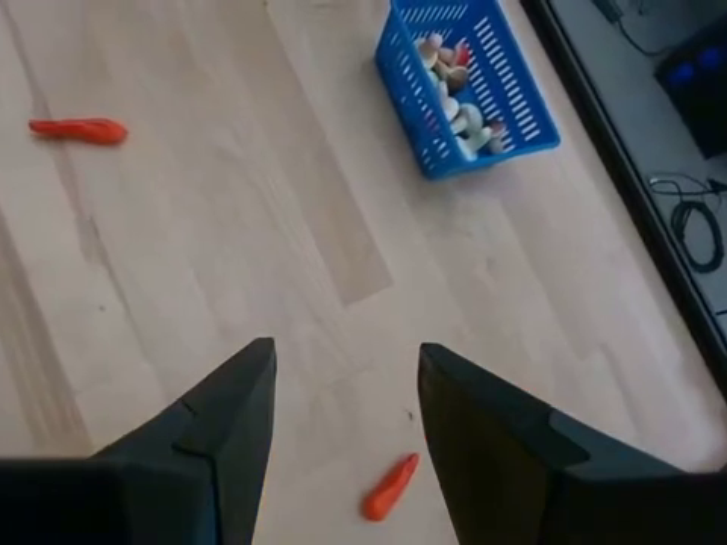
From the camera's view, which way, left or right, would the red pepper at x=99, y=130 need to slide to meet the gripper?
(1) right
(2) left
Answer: 1
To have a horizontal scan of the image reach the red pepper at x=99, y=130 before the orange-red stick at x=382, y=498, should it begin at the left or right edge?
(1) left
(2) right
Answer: 1
